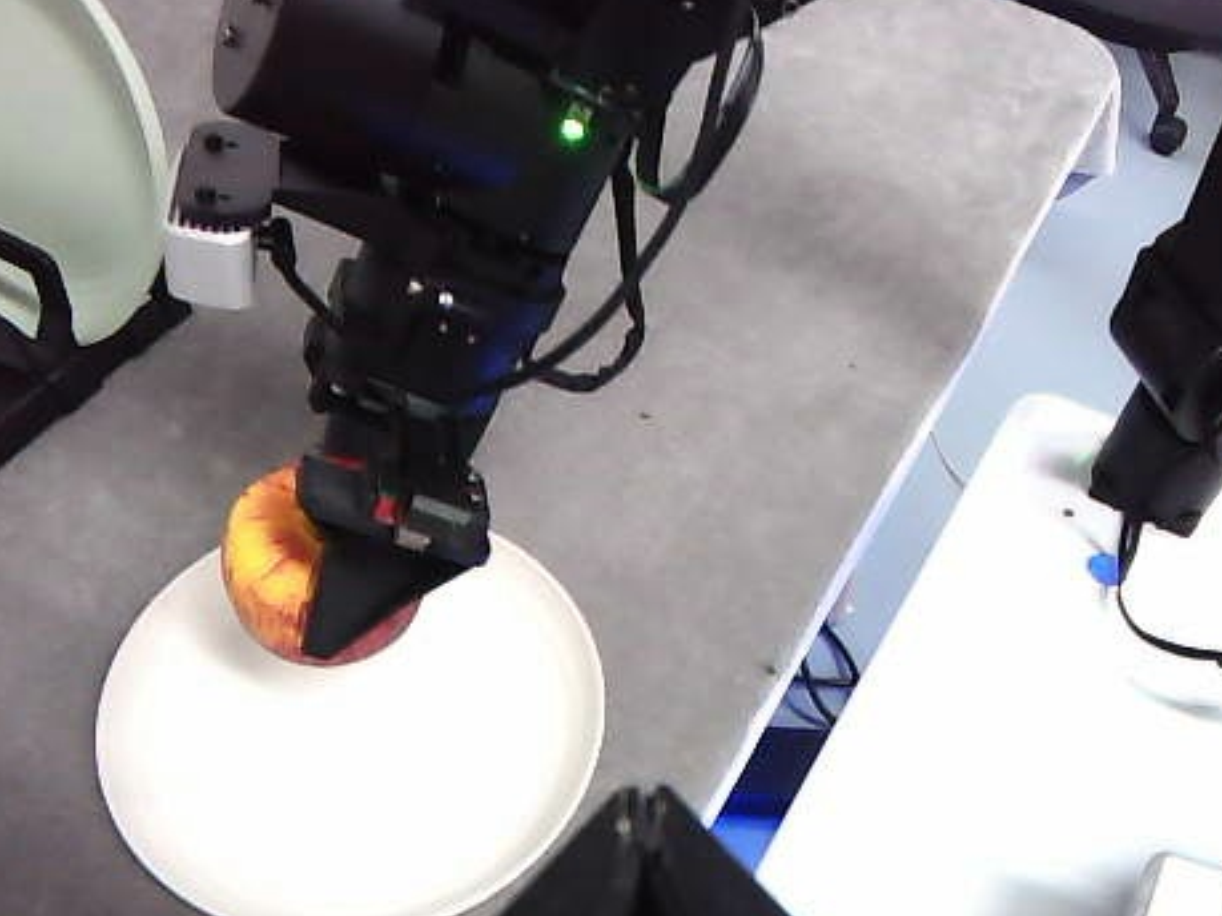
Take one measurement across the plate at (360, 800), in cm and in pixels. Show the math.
Physical size ≈ 20.2 cm
Opposite edges: (97, 758), (602, 729)
Size in the image = √((602 − 97)² + (758 − 729)²) = 506 px
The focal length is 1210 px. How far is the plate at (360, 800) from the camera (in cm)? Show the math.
Distance = focal length × physical size ÷ size in the image = 1210 × 20.2 ÷ 506 = 48.3 cm
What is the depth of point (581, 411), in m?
0.627
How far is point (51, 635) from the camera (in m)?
0.528
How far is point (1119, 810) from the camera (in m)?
0.544
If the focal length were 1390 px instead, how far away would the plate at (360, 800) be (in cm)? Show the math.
Distance = focal length × physical size ÷ size in the image = 1390 × 20.2 ÷ 506 = 55.5 cm
